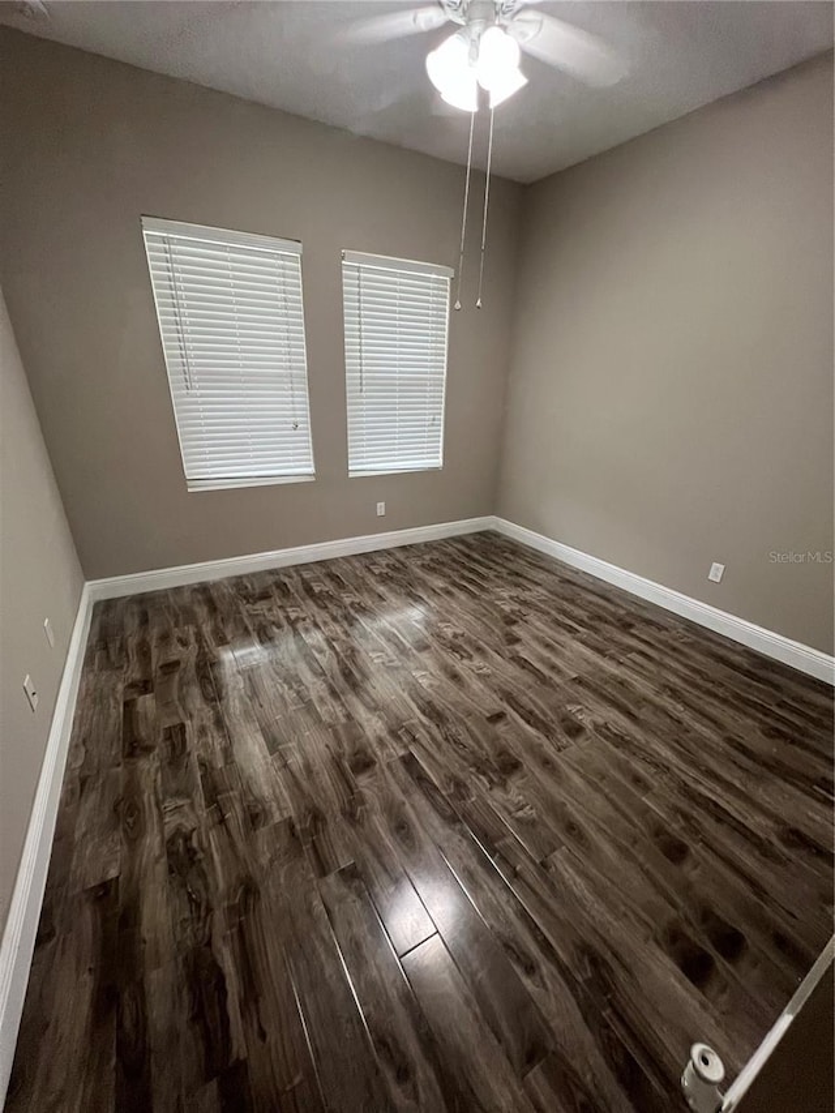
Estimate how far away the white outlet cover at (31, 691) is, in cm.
143.0
